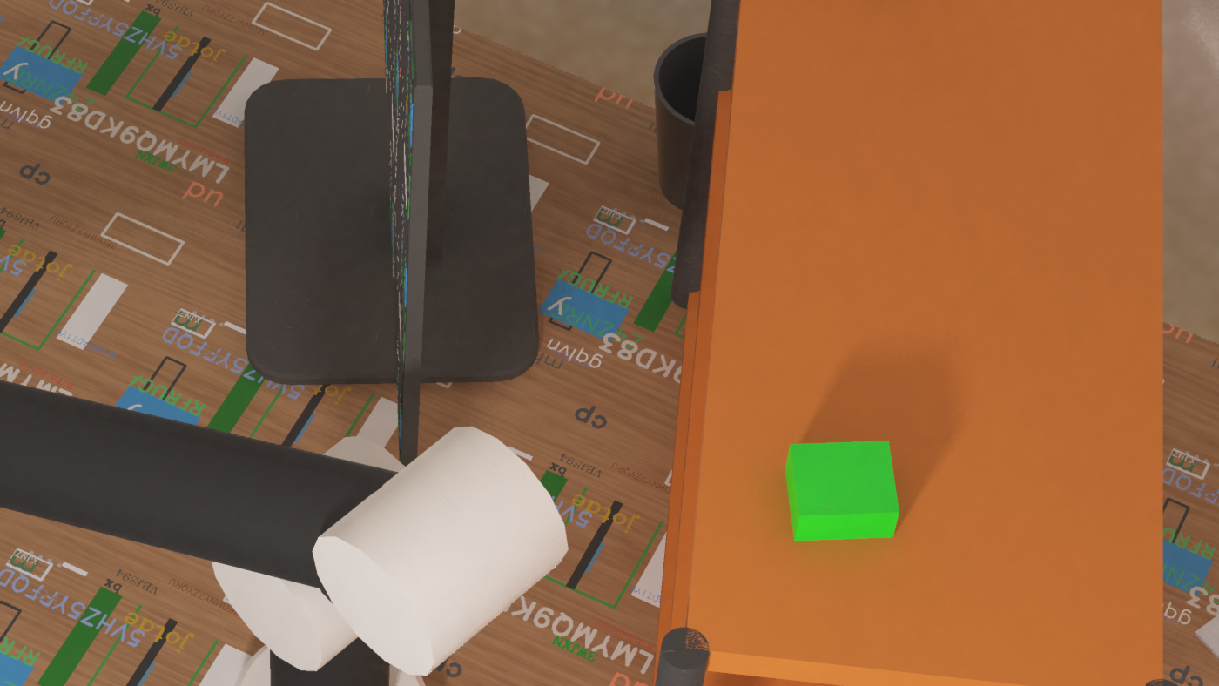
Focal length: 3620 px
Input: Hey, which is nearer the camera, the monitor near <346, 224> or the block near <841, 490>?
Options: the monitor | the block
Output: the block
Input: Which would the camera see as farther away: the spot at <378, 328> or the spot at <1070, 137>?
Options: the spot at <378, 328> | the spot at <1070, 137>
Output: the spot at <378, 328>
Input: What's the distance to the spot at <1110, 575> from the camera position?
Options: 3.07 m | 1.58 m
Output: 1.58 m
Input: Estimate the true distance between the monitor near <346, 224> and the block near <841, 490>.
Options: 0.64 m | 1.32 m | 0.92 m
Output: 0.64 m
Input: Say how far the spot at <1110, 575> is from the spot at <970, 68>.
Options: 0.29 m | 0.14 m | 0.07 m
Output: 0.29 m
